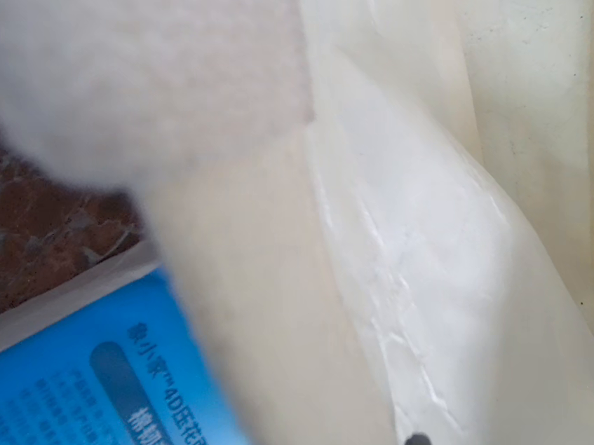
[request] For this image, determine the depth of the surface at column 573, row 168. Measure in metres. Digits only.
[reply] 0.238
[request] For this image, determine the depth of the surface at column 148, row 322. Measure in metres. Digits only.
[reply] 0.142
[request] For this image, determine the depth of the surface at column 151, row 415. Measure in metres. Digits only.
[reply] 0.142
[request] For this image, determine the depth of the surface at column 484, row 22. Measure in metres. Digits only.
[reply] 0.223
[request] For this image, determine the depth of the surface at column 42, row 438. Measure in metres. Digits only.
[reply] 0.133
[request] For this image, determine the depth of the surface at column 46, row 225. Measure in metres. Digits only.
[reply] 0.196
